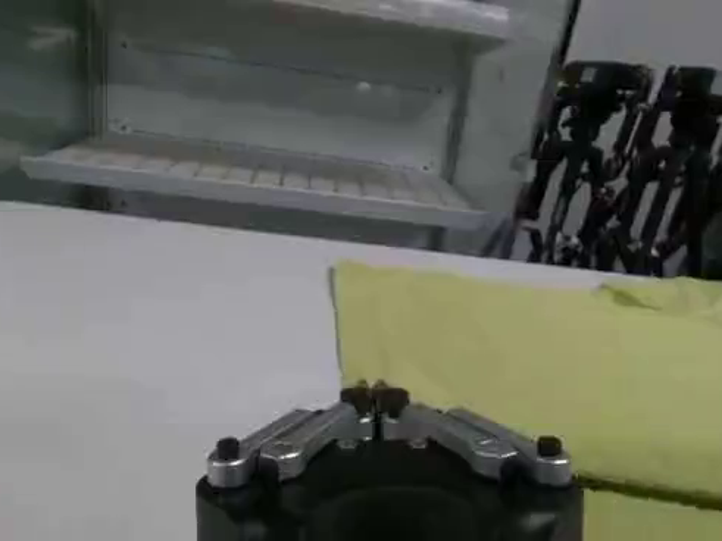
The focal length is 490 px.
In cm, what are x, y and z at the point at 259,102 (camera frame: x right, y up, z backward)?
(-25.7, 42.4, -121.7)

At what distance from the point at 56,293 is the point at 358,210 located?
2.252 feet

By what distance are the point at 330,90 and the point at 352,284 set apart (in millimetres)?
932

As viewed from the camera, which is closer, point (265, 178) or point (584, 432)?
point (584, 432)

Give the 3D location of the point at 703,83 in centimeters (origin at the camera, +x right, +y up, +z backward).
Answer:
(76.4, 41.8, -110.8)

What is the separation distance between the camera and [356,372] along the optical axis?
11.86 inches

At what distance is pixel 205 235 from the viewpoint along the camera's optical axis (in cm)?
48.6

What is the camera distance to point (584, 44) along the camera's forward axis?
4.753 ft

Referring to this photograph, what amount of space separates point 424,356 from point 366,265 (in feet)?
0.50

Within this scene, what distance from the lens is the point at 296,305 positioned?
14.91 inches

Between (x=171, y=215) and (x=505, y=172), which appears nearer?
(x=505, y=172)

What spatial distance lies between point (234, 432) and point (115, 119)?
1197 millimetres

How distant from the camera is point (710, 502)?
24.7 centimetres

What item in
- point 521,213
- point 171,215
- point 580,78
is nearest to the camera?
point 521,213

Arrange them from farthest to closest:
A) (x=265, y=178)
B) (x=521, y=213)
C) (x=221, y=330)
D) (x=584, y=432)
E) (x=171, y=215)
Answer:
(x=171, y=215)
(x=265, y=178)
(x=521, y=213)
(x=221, y=330)
(x=584, y=432)

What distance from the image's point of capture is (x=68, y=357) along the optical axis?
27.2cm

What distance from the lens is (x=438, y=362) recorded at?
1.080 feet

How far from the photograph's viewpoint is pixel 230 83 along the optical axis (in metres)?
1.20

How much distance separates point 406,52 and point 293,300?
1016 millimetres

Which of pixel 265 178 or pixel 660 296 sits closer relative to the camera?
pixel 660 296

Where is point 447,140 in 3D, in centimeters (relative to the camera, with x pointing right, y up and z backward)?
(22.6, 34.1, -128.6)

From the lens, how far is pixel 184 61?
1.17m

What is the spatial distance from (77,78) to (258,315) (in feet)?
3.44
